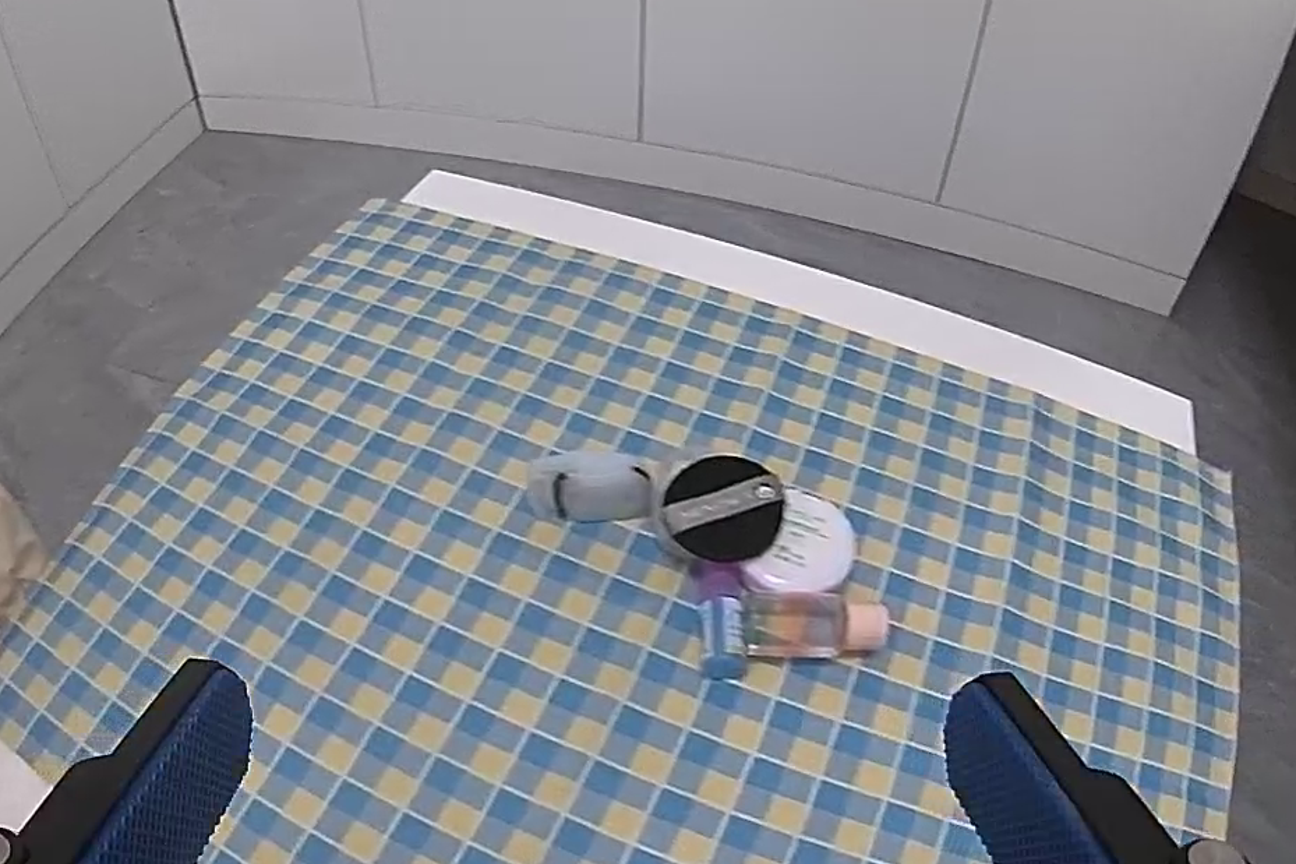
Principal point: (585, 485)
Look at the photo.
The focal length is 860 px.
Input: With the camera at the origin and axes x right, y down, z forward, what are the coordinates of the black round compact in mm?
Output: [54, 36, 368]
